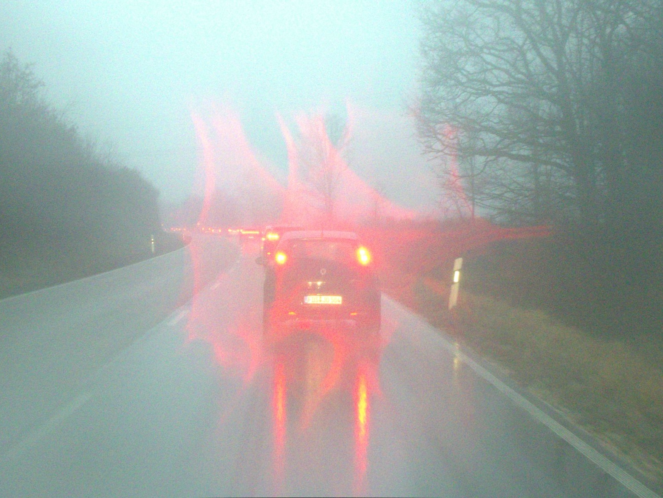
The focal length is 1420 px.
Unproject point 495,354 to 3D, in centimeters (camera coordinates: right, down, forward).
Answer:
(193, 123, 1679)

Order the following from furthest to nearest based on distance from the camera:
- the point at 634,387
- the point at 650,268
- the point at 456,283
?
1. the point at 650,268
2. the point at 456,283
3. the point at 634,387

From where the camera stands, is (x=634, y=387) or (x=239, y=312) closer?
(x=634, y=387)

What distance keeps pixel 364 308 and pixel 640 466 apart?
9748mm

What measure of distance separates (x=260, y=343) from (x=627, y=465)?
9.78 m

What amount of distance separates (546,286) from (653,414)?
35175 millimetres

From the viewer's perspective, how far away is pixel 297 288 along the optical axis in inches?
745

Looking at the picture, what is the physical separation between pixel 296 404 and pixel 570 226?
2825 centimetres

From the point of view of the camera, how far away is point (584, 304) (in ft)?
148

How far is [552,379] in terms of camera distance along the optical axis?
1442cm

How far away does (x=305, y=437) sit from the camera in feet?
62.1

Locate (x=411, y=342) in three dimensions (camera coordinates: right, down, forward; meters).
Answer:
(1.07, 1.24, 18.91)

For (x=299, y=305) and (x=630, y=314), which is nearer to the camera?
(x=299, y=305)

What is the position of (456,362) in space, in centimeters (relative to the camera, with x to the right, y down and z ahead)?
(217, 195, 2459)

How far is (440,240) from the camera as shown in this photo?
81.1 feet

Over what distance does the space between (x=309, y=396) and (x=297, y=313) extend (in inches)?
43.9

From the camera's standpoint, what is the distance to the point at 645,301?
1825 inches

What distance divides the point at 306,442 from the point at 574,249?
28878 millimetres

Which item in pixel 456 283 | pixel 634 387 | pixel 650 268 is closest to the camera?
pixel 634 387

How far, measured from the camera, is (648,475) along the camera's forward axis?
30.1ft

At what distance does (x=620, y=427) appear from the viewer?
10.7 m

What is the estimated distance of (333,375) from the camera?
1890cm

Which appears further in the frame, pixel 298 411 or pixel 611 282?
pixel 611 282
